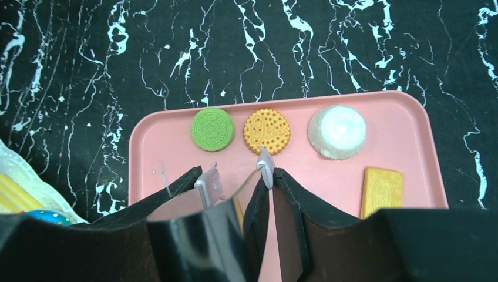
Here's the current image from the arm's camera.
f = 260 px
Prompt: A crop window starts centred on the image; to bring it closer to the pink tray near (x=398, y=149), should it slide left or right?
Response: right

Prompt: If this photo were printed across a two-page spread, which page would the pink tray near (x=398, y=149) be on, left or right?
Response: right

